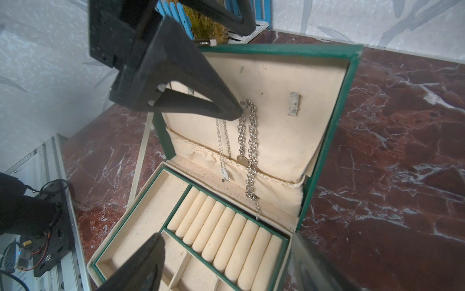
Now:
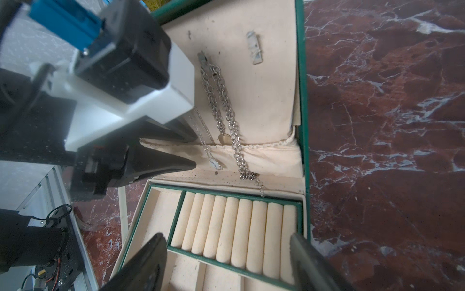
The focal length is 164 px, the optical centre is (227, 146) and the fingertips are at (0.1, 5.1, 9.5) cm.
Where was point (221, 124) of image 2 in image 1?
[243, 148]
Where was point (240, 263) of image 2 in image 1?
[221, 267]
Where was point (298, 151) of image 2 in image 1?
[301, 196]
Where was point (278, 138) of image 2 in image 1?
[288, 178]
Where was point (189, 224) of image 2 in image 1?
[187, 216]
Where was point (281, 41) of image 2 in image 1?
[318, 108]
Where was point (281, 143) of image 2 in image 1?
[288, 184]
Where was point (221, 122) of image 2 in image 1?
[244, 147]
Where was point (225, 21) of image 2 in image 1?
[276, 74]
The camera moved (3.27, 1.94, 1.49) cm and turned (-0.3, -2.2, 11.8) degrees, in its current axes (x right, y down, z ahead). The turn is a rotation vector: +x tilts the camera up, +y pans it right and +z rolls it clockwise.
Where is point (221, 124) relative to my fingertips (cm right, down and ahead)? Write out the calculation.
In image 1: (243, 148)
Lens distortion: small
Without the rotation = (243, 148) rotated by (0.3, 2.2, -11.8) degrees = (249, 143)
Shift in x = 249 - 221 = 28 px
Pixels from centre = 249 - 227 = 22 px
Depth = (focal length · move right - pixels from centre · move ahead) / shift = (164 · 3.27 - 22 · 1.49) / 28 = (536.28 - 32.78) / 28 = 503.5 / 28 = 18.0 cm
Right of the camera = (x - centre x) · depth / focal length = (221 - 227) · 18.0 / 164 = -0.7 cm
Down from the camera = (y - centre y) · depth / focal length = (124 - 146) · 18.0 / 164 = -2.4 cm
Offset = (right, down, depth) - fingertips = (-0.7, -2.4, 18.0) - (0.1, 5.1, 9.5) = (-0.8, -7.5, 8.5) cm
Would closing now pinch that exact spot? no
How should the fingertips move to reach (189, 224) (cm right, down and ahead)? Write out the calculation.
In image 1: (187, 216)
Lens distortion: small, but non-square pixels can throw off triangulation
Depth by eye ≈ 20.1 cm
Right of the camera ≈ -4.6 cm
Down from the camera ≈ 8.9 cm
Offset = (right, down, depth) - fingertips = (-4.6, 8.9, 20.1) - (0.1, 5.1, 9.5) = (-4.7, 3.8, 10.6) cm
Would closing now pinch that exact spot? no
